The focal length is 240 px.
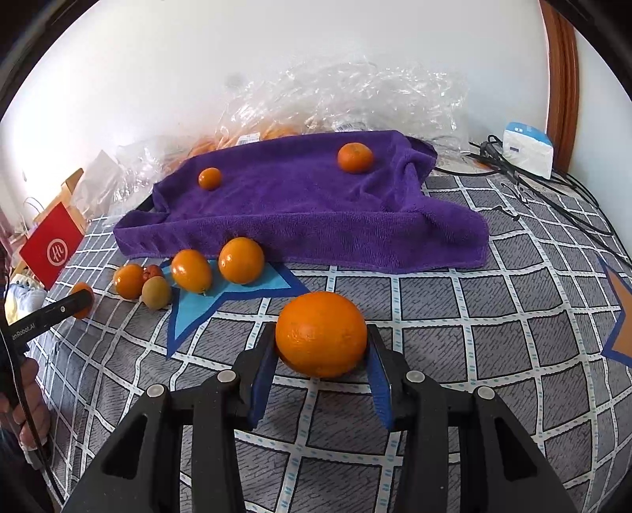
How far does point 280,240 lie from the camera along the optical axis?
0.557 ft

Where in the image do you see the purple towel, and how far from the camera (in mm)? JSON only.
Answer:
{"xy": [308, 205], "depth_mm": 221}

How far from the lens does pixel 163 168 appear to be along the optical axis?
34.6cm

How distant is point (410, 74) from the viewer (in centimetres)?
26.6

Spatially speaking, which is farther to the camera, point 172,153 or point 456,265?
point 172,153

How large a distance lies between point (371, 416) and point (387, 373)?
0.04m

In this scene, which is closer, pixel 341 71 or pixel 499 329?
pixel 499 329

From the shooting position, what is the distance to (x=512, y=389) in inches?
3.42

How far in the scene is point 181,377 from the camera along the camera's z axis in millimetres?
124

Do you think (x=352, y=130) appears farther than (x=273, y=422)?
Yes

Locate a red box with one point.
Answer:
(51, 247)

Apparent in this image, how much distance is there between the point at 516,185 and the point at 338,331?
0.30m

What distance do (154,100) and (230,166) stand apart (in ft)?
1.30

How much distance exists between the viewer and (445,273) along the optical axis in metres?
0.15

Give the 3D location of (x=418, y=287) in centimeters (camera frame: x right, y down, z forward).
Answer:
(6.3, 1.3, 14.8)

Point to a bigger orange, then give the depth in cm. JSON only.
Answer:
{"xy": [321, 334], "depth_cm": 9.4}

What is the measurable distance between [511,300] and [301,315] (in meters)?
0.14

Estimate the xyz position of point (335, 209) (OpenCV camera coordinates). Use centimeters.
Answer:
(1.3, -5.1, 20.9)

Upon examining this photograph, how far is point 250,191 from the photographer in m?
0.27

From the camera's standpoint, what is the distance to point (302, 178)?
0.887 feet
